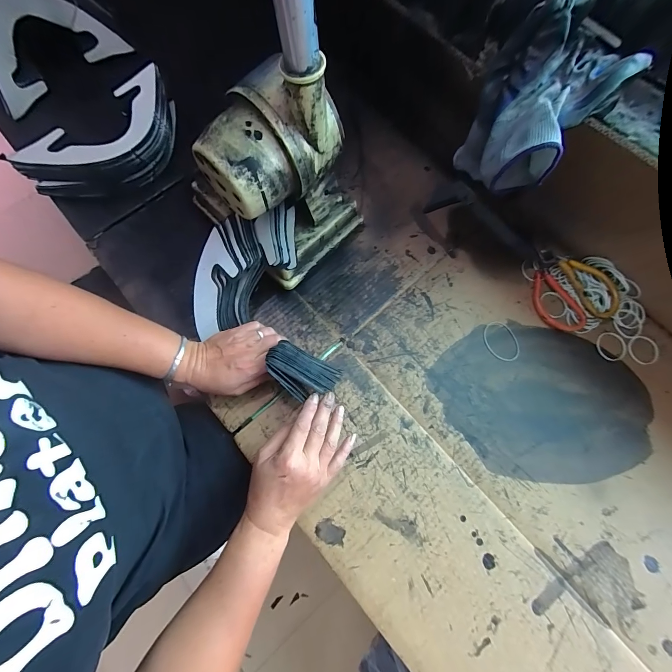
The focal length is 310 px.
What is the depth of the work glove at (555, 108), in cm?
35.8
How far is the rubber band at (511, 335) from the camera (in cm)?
45.7
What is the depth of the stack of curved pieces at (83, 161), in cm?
51.0
